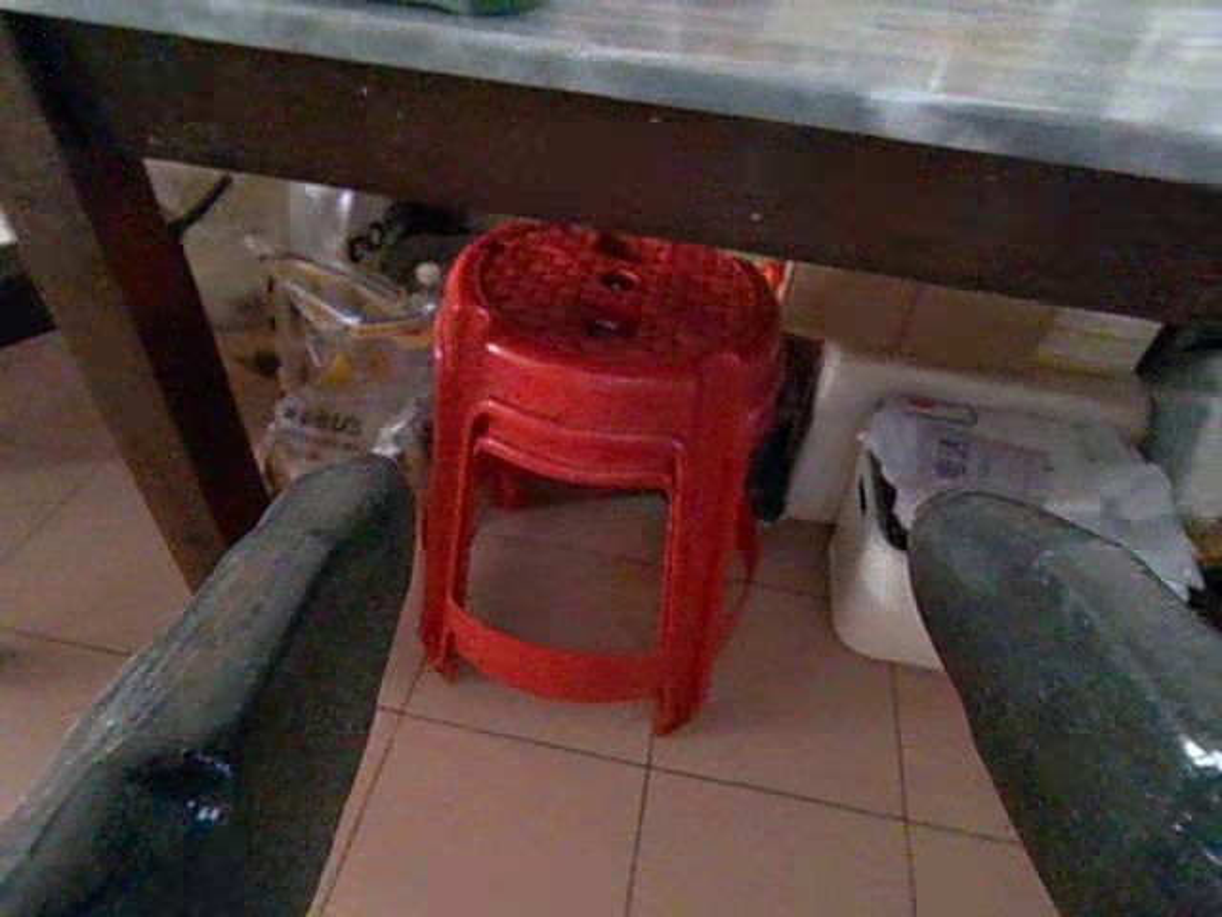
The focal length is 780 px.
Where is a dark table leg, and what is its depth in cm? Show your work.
Pixel: (104, 258)
Edges: (57, 322), (186, 262)
Apparent span = √((186 − 57)² + (322 − 262)²) = 142 px
Physical span ≈ 9.1 cm
Distance from the camera = focal length × physical span ÷ apparent span = 780 × 9.1 ÷ 142 = 50.0 cm
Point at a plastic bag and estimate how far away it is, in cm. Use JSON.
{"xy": [1079, 472], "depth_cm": 83.9}
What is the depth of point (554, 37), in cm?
32.5
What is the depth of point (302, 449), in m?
0.97
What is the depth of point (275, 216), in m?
0.96
